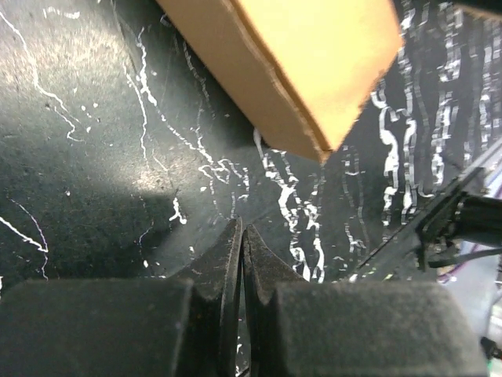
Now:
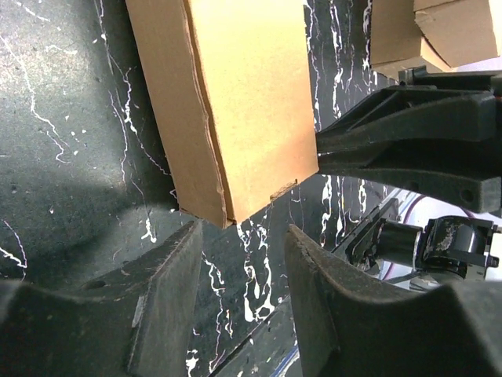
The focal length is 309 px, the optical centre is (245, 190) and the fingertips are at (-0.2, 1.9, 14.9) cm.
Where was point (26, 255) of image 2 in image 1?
[46, 239]
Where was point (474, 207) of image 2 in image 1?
out of view
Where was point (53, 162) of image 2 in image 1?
[65, 140]
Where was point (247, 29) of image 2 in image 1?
out of view
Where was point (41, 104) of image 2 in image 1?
[45, 77]
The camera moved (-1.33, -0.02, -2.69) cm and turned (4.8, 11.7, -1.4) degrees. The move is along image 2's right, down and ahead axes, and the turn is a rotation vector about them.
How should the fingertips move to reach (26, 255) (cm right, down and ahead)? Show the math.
Same point in image 1: (46, 239)
Lens distortion: small
With the camera's turn undone = (46, 239) rotated by (-4.8, -11.7, 1.4) degrees = (-66, 271)
Disparity in x = -66 - 26 = -92 px
Pixels from centre = -66 - 245 = -311 px
Depth = (focal length * move right - pixels from centre * move ahead) / disparity = (309 * (-1.33) - (-311) * (-2.69)) / (-92) = (-410.97 - 836.59) / (-92) = -1247.56 / (-92) = 13.6 cm
Right of the camera: about -9.8 cm
Down from the camera: about 2.9 cm
From the fingertips = (right, down, depth) - fingertips = (-9.8, 2.9, 13.6) - (-0.2, 1.9, 14.9) = (-9.6, 1.0, -1.3) cm
Between the fingers? no
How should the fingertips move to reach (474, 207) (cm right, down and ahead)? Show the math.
Same point in image 1: out of view, so can't triangulate
Estimated depth: about 16.7 cm
Right of the camera: about 12.6 cm
Down from the camera: about 0.9 cm
From the fingertips = (right, down, depth) - fingertips = (12.6, 0.9, 16.7) - (-0.2, 1.9, 14.9) = (12.8, -1.0, 1.8) cm
Between the fingers? no
